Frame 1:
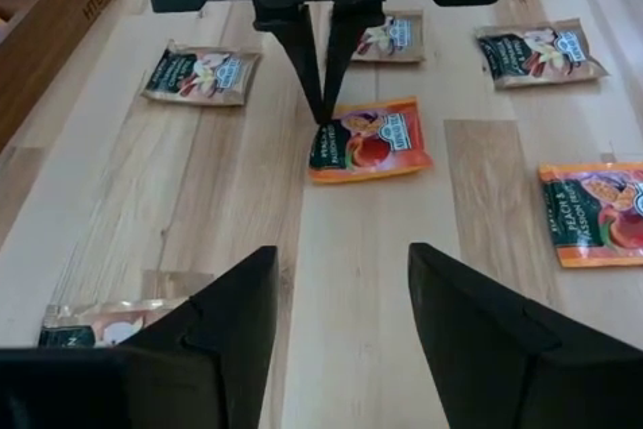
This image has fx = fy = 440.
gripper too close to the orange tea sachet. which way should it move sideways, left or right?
left
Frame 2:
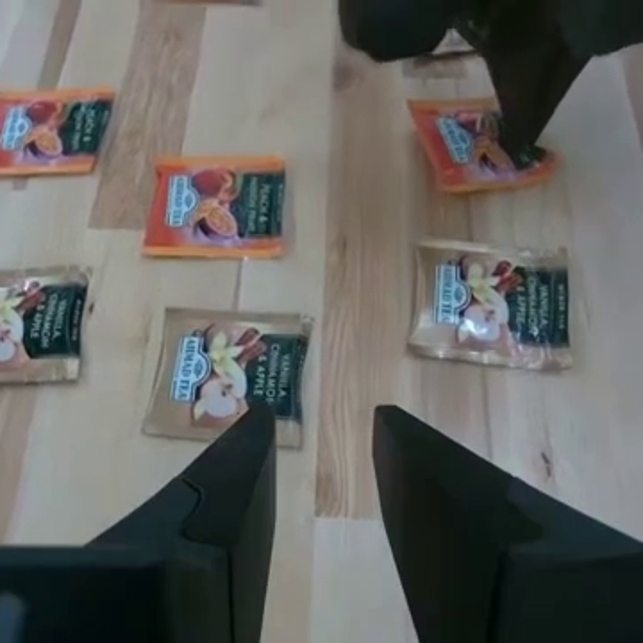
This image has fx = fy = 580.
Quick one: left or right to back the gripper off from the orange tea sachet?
right
